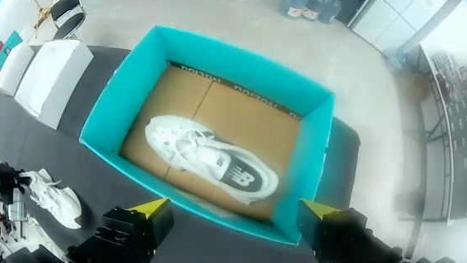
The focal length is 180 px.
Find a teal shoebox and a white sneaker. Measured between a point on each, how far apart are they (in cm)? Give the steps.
Teal shoebox: pixel (272, 81), depth ≈ 35.1 cm
White sneaker: pixel (184, 143), depth ≈ 30.9 cm
Difference in the image plane ≈ 21.2 cm
Depth difference = 35.1 - 30.9 = 4.2 cm
Distance = √(difference in the image plane² + depth difference²) = √(21.2² + 4.2²) = 21.6 cm
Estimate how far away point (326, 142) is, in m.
0.273
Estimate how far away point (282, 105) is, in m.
0.417
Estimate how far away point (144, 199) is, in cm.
34.8
